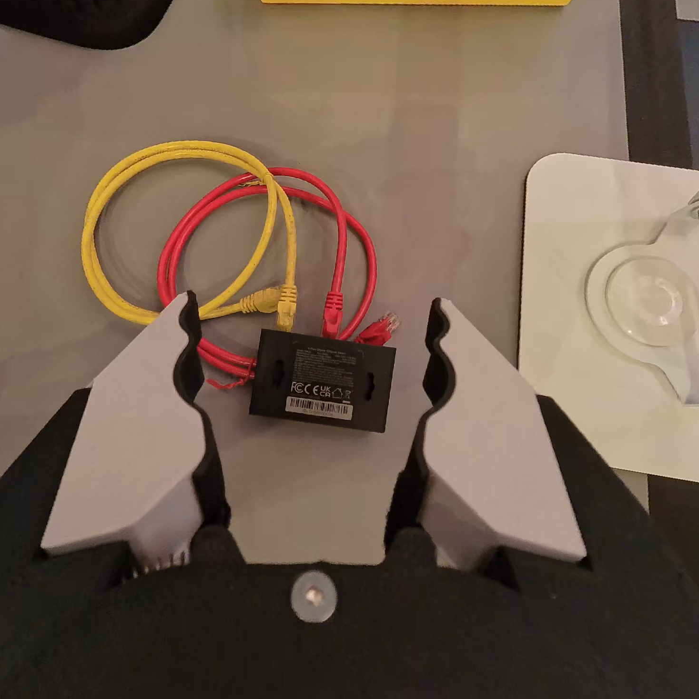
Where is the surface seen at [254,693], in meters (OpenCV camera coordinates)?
(-0.011, 0.037, 0.043)

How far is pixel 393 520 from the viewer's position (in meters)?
0.250

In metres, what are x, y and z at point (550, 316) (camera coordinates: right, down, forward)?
(0.137, -0.024, 0.281)

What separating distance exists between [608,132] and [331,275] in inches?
9.86

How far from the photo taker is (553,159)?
30.5 centimetres

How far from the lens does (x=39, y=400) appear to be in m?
0.243

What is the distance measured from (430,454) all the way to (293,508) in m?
0.195

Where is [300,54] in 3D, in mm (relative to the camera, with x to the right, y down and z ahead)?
(-42, -251, 312)

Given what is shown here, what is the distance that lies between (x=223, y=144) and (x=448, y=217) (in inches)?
7.03

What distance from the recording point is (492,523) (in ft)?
0.217

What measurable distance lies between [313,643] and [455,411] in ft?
0.173

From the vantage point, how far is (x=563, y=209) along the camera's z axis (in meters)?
0.298

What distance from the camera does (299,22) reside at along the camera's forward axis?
0.318 m

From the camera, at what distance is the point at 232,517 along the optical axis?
0.794 ft

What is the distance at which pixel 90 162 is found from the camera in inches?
10.98

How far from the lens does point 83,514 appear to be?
6.0 centimetres
